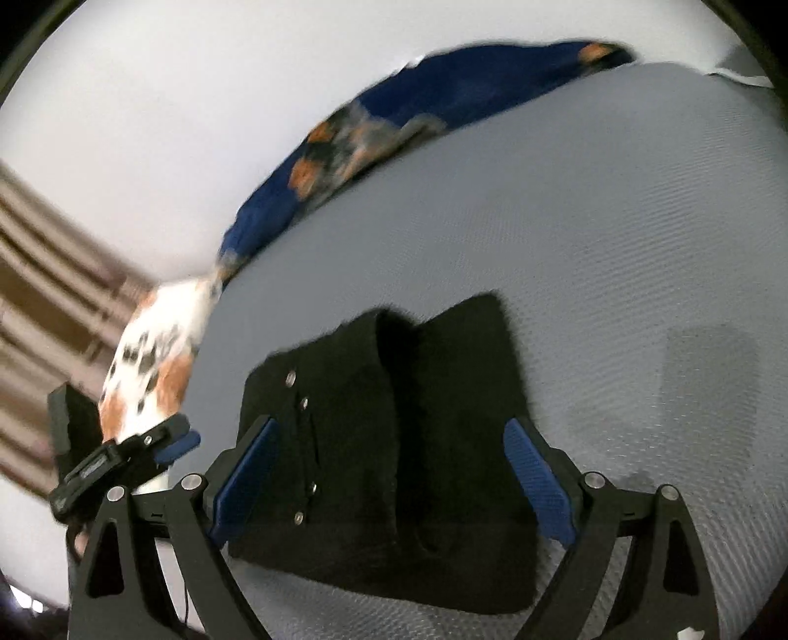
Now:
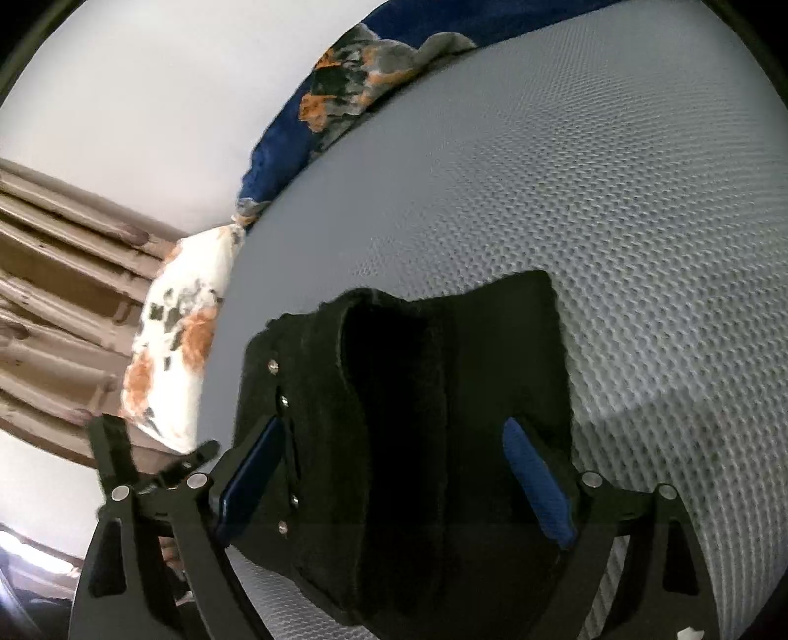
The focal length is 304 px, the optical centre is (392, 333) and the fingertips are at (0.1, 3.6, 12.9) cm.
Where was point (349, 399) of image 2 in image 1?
[379, 391]
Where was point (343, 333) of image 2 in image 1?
[375, 334]
